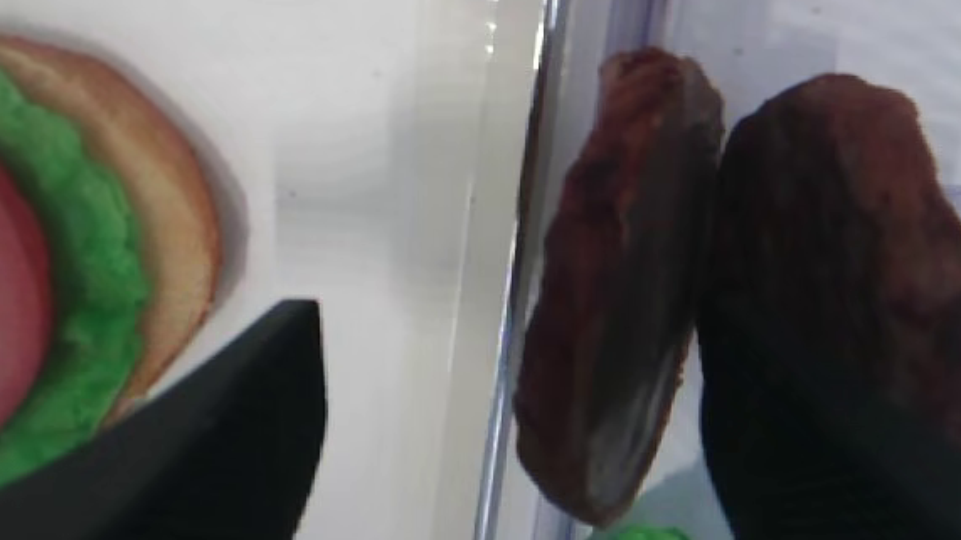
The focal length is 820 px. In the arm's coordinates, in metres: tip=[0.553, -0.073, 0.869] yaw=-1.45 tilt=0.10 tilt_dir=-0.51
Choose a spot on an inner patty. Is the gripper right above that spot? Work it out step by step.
Inner patty: at (623, 377)
Going straight down, the gripper lands at: (512, 343)
Gap right in the picture ≈ 0.017 m
Gap up in the picture ≈ -0.006 m
Picture right, in the arm's axes = (cos(yaw), sin(yaw)) = (cos(-1.45), sin(-1.45)) = (0.121, -0.993)
Picture up, in the arm's axes = (-sin(yaw), cos(yaw)) = (0.993, 0.121)
Move = gap right × picture right + gap up × picture up = 0.017 × (0.121, -0.993) + (-0.006) × (0.993, 0.121) = (-0.004, -0.018) m
Goal = tip + move = (0.553, -0.073) + (-0.004, -0.018) = (0.549, -0.091) m
Distance to move = √((-0.004)² + (-0.018)²) = 0.018 m
Lined up (within 0.02 m)? 0.018 < 0.02, so yes
